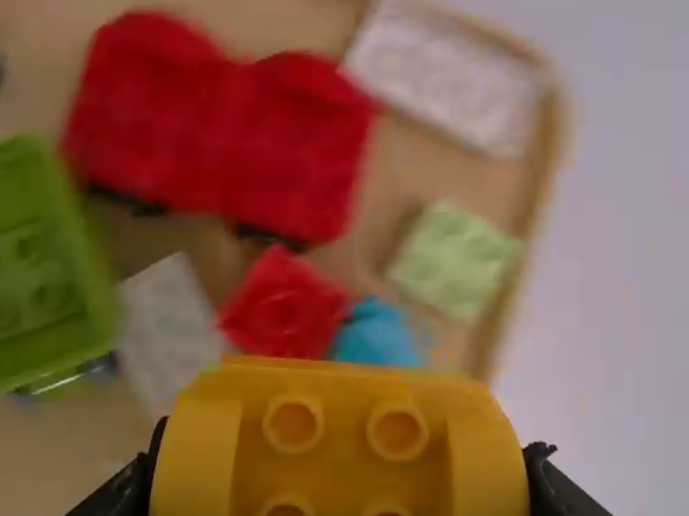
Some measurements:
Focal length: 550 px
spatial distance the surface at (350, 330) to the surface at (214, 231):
59 millimeters
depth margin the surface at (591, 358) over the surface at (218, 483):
122 millimeters
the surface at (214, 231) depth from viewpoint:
184 millimeters
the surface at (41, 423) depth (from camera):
177 millimeters
